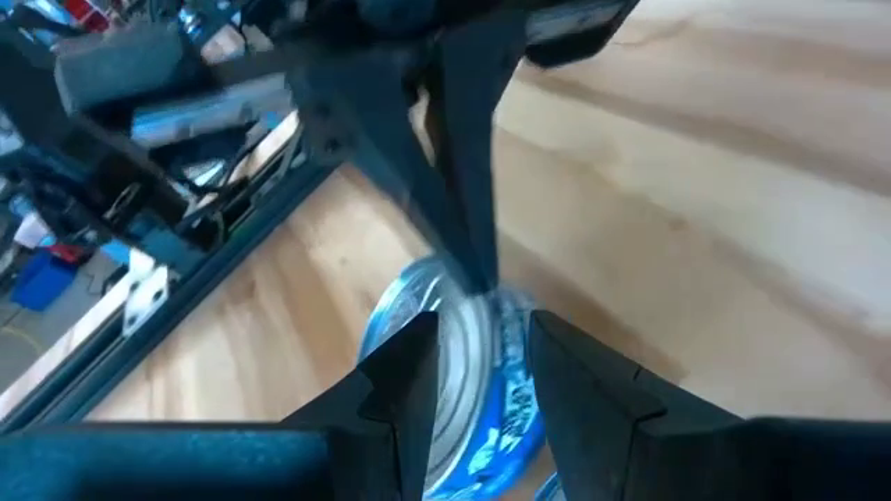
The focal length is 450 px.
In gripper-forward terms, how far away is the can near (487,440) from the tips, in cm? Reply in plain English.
In the pointing direction, the distance still to close between the jaws and the can near (487,440) is 0.9 cm.

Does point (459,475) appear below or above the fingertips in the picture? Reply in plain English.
In the picture, point (459,475) is below the fingertips.

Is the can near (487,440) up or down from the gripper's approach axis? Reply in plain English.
For pointing at the can near (487,440), the required vertical shift in gripper coordinates is down.

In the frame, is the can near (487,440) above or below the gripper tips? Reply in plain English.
The can near (487,440) appears below the gripper tips in the frame.

